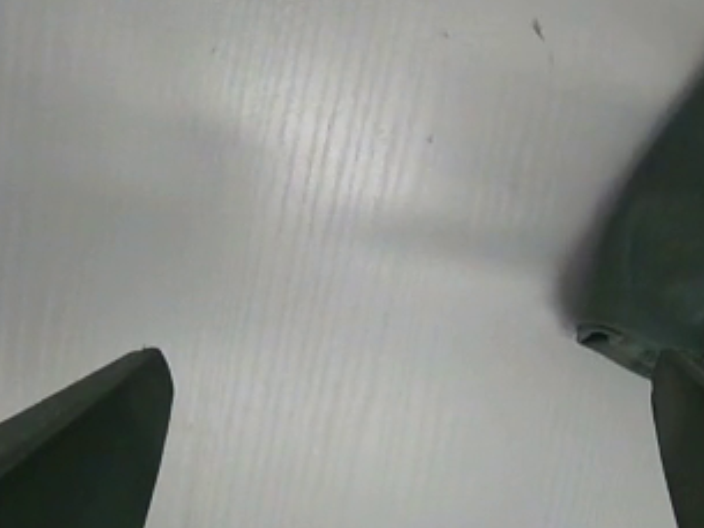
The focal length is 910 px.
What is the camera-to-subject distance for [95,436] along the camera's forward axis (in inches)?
4.71

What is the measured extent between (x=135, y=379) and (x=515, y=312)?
19.5cm

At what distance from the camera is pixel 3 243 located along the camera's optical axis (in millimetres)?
254

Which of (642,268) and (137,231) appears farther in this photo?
(642,268)

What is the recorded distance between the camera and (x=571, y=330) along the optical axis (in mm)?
318

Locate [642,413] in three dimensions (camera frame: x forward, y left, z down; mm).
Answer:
(337, -109, 57)

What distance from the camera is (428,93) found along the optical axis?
28.1 cm

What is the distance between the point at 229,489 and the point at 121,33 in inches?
5.66

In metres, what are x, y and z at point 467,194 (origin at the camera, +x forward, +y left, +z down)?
(0.294, -0.037, -0.023)

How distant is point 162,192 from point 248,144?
1.11 inches

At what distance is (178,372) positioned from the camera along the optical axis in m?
0.278

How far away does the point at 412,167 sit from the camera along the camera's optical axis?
0.285 m

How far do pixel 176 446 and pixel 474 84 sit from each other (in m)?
0.147

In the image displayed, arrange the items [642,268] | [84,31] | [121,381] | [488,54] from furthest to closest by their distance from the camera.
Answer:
[642,268]
[488,54]
[84,31]
[121,381]

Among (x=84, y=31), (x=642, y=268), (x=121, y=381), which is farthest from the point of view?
(x=642, y=268)

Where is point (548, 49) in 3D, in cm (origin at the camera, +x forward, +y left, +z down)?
(29.0, -6.3, -7.0)

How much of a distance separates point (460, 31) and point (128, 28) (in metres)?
0.099

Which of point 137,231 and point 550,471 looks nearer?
point 137,231

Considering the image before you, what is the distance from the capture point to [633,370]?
0.327 meters

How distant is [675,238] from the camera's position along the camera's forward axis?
31.4 cm

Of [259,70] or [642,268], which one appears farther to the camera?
[642,268]

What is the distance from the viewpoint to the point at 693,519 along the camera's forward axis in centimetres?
12.5

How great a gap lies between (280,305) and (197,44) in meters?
0.082
